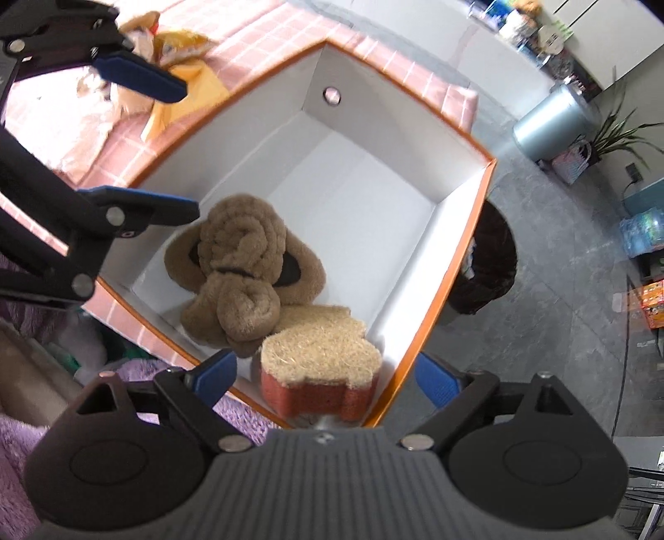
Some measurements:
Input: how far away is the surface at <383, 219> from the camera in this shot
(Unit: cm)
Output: about 34.1cm
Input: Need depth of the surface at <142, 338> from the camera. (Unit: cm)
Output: about 24.4cm
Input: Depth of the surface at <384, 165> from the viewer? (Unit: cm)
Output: about 35.6cm
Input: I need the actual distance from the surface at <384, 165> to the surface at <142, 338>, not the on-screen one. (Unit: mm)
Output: about 324mm
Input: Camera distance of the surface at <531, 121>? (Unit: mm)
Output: about 1044mm
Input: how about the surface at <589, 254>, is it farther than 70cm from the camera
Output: yes
